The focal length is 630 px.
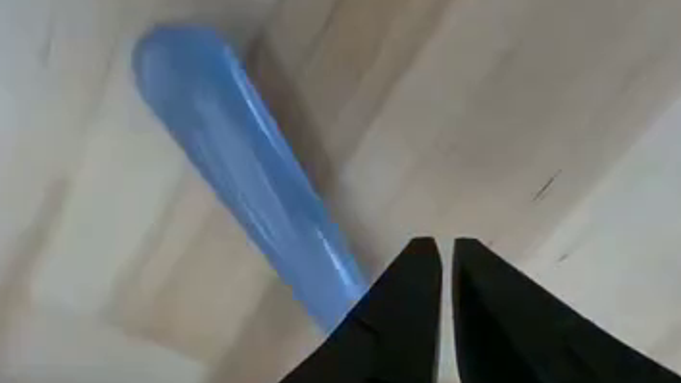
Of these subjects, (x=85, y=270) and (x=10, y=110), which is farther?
(x=85, y=270)

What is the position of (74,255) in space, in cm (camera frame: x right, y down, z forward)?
(-5.7, 1.4, 14.2)

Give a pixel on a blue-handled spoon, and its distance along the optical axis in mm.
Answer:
(247,189), 126 mm

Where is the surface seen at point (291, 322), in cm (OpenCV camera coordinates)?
(-1.1, 3.0, 14.9)

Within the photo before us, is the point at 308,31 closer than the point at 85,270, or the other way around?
the point at 308,31

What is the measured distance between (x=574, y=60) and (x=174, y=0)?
0.07 meters

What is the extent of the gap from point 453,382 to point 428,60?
0.280 feet

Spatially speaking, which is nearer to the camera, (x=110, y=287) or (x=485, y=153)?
(x=485, y=153)

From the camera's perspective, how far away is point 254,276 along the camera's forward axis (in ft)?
0.47

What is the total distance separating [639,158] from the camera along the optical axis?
0.12 metres

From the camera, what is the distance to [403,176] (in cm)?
12.5

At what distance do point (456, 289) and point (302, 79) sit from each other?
0.154 ft

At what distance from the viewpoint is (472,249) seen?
0.329 ft

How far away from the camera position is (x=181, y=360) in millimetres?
159

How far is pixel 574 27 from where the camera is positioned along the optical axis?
10.5cm

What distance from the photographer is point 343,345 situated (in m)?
0.07

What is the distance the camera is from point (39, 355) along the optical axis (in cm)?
16.1

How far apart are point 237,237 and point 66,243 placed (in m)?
0.04
